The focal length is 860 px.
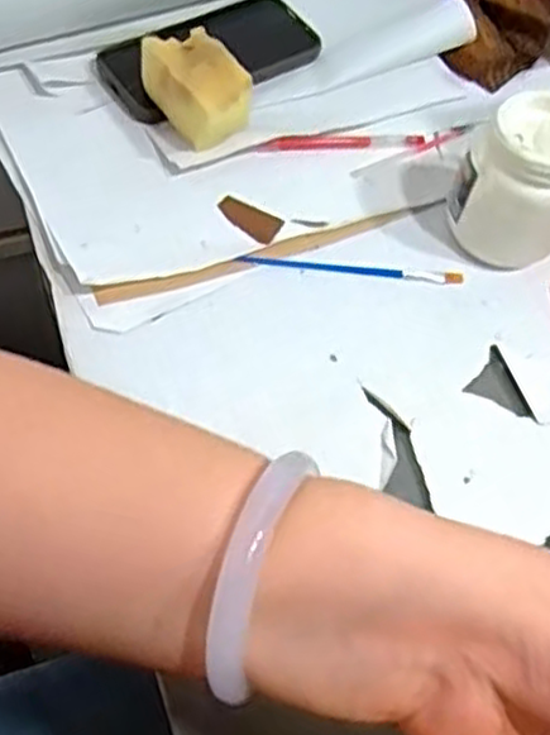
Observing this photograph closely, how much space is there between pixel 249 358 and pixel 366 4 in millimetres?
337

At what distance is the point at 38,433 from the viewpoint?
0.297m

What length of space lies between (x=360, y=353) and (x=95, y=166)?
8.79 inches

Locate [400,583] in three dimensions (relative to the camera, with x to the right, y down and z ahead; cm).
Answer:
(3.7, 6.5, 26.6)

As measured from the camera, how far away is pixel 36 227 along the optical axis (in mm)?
549

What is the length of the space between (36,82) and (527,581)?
0.507 m

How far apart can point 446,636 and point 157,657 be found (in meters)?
0.094

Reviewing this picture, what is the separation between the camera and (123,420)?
0.306 metres

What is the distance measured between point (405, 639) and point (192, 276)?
1.045 ft

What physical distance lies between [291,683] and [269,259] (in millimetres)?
325

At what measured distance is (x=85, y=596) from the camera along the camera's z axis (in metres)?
0.282

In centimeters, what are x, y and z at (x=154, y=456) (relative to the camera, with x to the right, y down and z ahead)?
(-4.2, 3.0, 29.4)

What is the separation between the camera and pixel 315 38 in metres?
0.658

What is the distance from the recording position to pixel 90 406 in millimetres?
310

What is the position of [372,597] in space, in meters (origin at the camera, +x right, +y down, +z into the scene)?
(0.029, 0.069, 0.267)

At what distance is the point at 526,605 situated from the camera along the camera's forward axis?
0.261 metres

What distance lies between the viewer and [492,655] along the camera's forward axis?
0.857 ft

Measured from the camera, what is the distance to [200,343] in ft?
1.688
